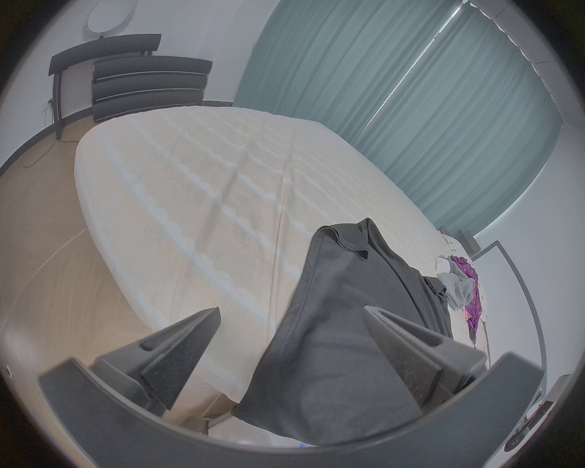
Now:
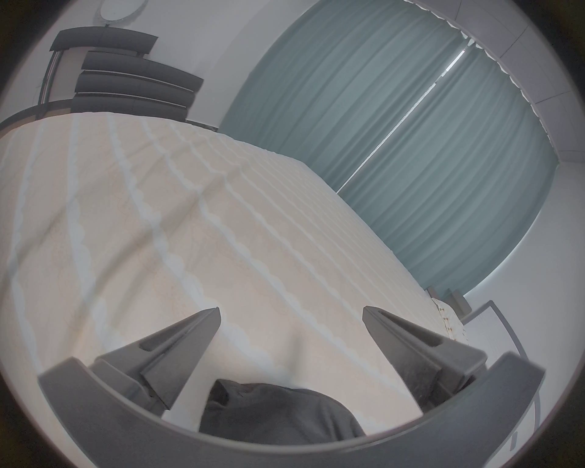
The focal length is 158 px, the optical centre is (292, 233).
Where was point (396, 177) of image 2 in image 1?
[403, 127]
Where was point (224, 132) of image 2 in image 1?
[239, 104]
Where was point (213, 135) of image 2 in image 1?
[263, 113]
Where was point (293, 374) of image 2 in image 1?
[346, 207]
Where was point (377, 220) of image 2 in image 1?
[390, 166]
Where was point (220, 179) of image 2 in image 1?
[290, 141]
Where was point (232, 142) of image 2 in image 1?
[275, 117]
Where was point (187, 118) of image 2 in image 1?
[204, 99]
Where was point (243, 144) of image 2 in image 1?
[281, 117]
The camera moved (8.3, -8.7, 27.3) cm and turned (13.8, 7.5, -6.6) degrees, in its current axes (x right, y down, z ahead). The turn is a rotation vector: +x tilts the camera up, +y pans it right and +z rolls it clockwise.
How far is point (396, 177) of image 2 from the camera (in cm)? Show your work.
Same point in image 1: (403, 127)
Lens distortion: too large to triangulate
Estimated depth ≈ 108.4 cm
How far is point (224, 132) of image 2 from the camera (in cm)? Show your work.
Same point in image 1: (239, 104)
Lens distortion: too large to triangulate
Estimated depth ≈ 163.1 cm
